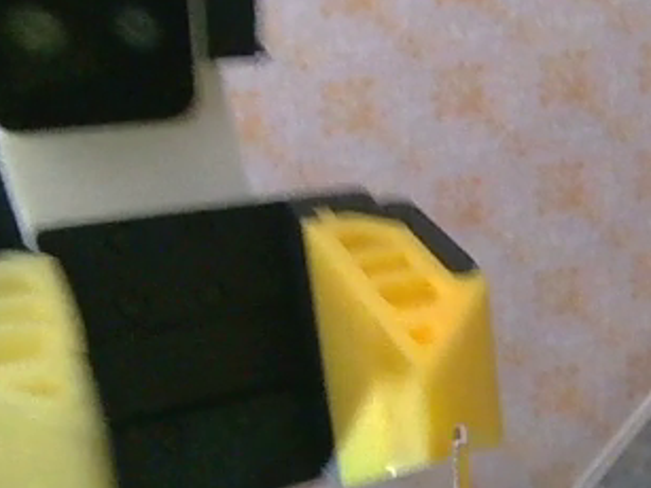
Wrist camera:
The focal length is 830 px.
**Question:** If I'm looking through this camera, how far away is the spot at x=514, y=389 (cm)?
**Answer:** Its depth is about 73.9cm.

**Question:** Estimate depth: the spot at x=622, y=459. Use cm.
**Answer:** Maybe 63.6cm.

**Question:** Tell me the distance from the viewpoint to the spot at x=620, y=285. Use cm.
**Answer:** Approximately 73.4cm.

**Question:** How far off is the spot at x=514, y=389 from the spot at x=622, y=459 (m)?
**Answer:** They're about 0.130m apart.

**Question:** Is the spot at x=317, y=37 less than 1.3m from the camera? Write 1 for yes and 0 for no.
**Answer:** 1

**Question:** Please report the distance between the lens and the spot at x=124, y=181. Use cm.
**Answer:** Depth: 19.0cm.

